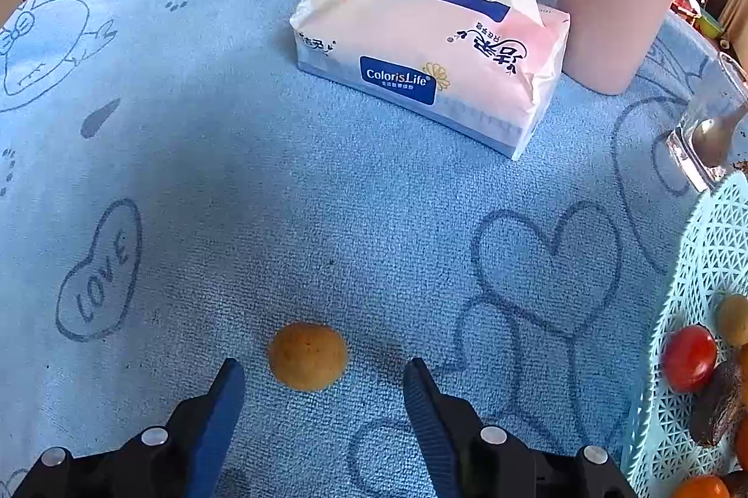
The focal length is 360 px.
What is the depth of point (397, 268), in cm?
13.9
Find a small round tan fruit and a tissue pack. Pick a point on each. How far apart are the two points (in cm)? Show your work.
Small round tan fruit: at (306, 353), depth ≈ 11.6 cm
Tissue pack: at (417, 41), depth ≈ 12.3 cm
Offset in the image plane ≈ 13.1 cm
Depth offset = 12.3 − 11.6 = 0.7 cm
Distance = √(offset in the image plane² + depth offset²) = √(13.1² + 0.7²) = 13.1 cm
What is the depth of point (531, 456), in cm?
6.5
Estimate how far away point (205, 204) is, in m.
0.164
